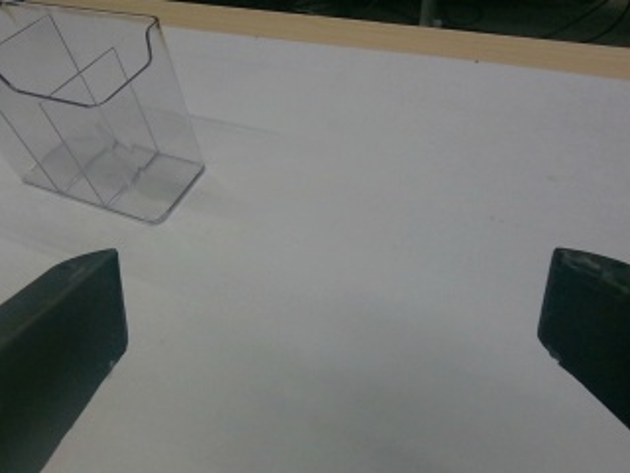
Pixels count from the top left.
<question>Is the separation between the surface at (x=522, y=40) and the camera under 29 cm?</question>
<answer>No</answer>
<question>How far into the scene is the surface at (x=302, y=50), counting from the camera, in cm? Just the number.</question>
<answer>38.6</answer>
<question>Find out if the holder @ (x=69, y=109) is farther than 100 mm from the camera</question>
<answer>Yes</answer>
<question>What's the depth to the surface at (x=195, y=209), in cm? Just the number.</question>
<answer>26.4</answer>
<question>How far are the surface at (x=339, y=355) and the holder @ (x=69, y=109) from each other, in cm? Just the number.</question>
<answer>17.4</answer>
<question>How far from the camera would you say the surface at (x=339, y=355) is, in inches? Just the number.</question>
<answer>7.9</answer>
